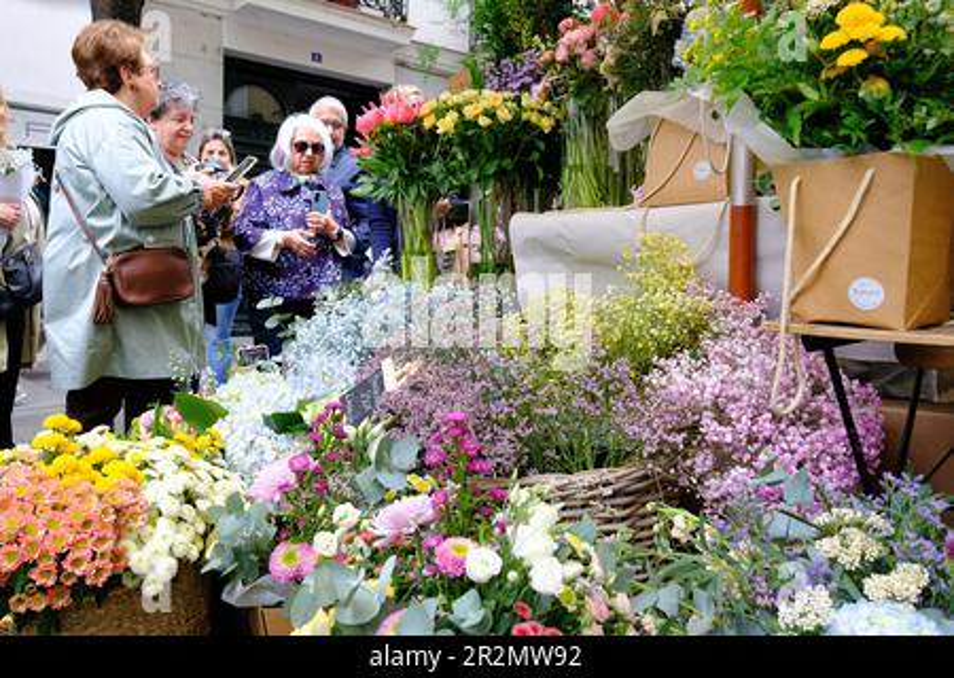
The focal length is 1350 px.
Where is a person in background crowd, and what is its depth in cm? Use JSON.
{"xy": [119, 223], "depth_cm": 340.4}
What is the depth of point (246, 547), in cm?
221.2
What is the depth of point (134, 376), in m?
3.43
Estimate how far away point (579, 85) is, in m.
3.42
